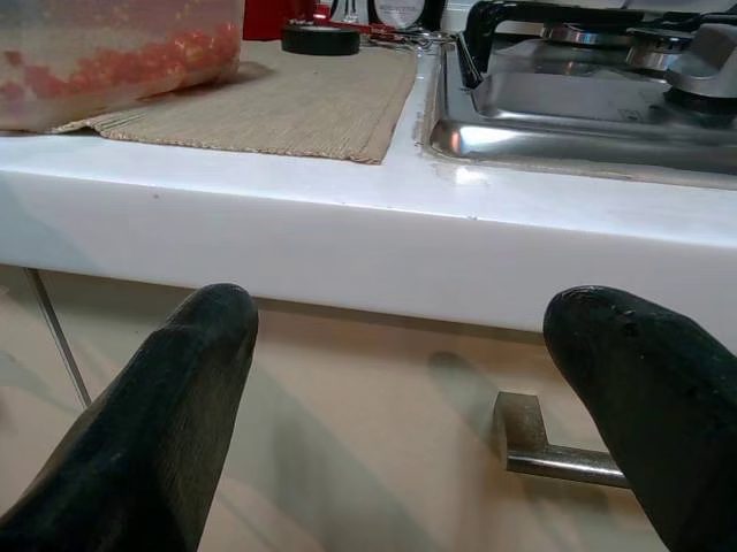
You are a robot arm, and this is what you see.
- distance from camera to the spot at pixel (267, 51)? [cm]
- 40.2 centimeters
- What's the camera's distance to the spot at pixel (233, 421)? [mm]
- 87 millimeters
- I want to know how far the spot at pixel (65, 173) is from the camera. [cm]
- 14.9 centimeters
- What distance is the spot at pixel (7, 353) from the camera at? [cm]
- 21.6 centimeters
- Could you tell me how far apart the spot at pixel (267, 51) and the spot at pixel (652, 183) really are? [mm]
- 345 millimeters
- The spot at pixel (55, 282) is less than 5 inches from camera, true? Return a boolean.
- False
